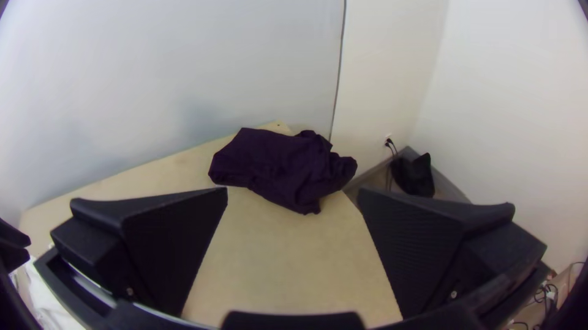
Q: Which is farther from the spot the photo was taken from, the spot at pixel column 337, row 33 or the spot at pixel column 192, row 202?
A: spot at pixel column 337, row 33
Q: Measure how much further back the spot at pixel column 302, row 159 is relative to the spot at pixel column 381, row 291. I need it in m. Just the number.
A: 0.16
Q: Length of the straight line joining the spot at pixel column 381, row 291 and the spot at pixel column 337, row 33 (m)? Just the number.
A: 0.73
